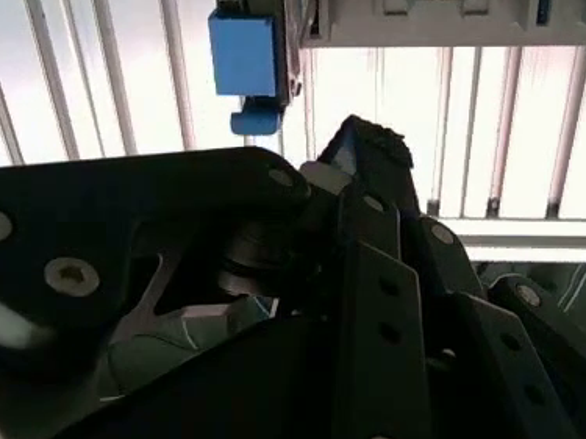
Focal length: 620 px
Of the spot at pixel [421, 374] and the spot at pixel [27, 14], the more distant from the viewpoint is the spot at pixel [27, 14].
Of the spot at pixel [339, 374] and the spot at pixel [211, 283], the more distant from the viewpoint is the spot at pixel [211, 283].
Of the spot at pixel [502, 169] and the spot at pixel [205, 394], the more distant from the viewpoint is the spot at pixel [502, 169].
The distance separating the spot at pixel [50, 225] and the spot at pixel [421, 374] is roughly 0.051m.
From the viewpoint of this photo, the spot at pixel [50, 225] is 0.080m away.
